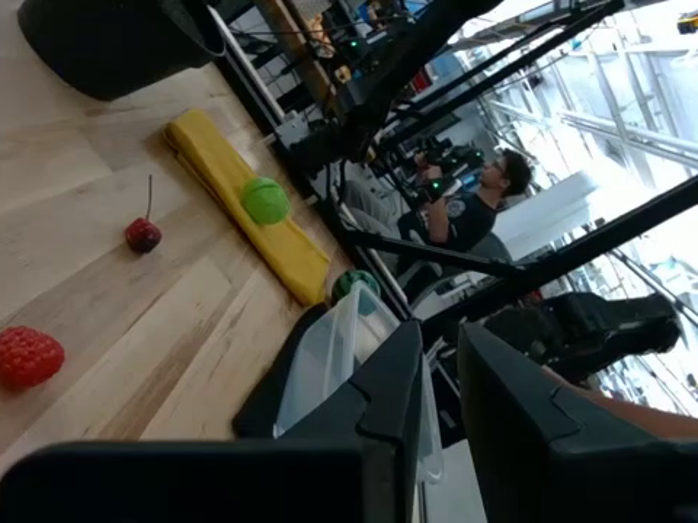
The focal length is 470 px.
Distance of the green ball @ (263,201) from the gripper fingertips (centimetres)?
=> ~43 centimetres
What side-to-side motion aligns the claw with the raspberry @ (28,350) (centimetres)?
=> 18 centimetres left
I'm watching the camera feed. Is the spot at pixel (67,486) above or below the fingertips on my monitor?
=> Below
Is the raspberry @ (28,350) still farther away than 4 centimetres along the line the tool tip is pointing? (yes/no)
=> Yes
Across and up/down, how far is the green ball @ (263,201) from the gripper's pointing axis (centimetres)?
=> 16 centimetres left / 5 centimetres down
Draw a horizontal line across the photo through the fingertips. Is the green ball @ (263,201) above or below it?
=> Above
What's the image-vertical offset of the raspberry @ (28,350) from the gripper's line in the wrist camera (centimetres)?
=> 5 centimetres down
